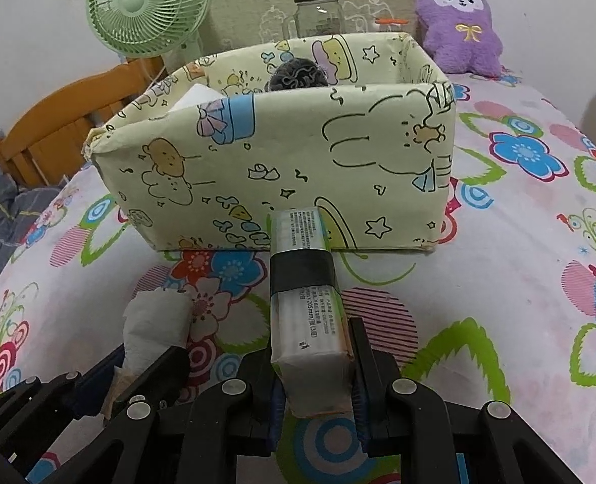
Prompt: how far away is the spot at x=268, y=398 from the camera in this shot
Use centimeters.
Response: Relative to the camera, the spot at x=268, y=398 sits at a depth of 7.4 cm.

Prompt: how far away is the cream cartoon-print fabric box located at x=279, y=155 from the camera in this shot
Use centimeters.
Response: Relative to the camera, the cream cartoon-print fabric box located at x=279, y=155 sits at a depth of 13.4 cm.

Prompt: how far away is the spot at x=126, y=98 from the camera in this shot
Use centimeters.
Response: Relative to the camera, the spot at x=126, y=98 sits at a depth of 62.6 cm.

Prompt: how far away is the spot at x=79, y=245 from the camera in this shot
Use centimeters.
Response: Relative to the camera, the spot at x=79, y=245 sits at a depth of 24.9 cm.

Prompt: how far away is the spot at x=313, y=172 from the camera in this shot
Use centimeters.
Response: Relative to the camera, the spot at x=313, y=172 sits at a depth of 13.8 cm.

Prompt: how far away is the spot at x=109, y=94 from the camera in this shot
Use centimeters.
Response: Relative to the camera, the spot at x=109, y=94 sits at a depth of 60.9 cm.

